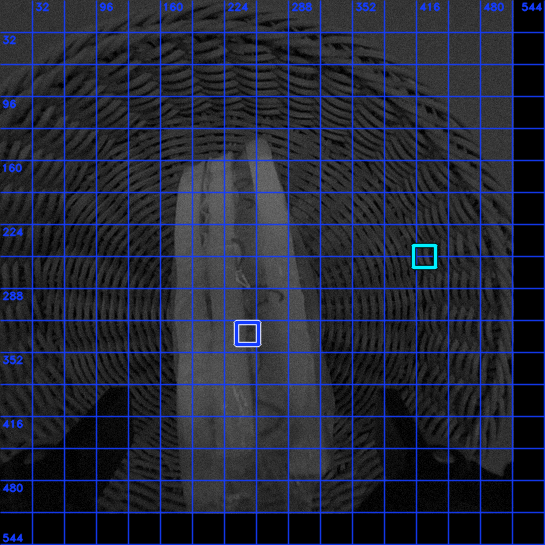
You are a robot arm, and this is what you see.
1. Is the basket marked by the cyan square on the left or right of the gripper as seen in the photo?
Right.
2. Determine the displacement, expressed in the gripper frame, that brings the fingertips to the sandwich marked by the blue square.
2 millimeters left / 31 millimeters up / 16 millimeters back.
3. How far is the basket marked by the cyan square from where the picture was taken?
227 millimeters.
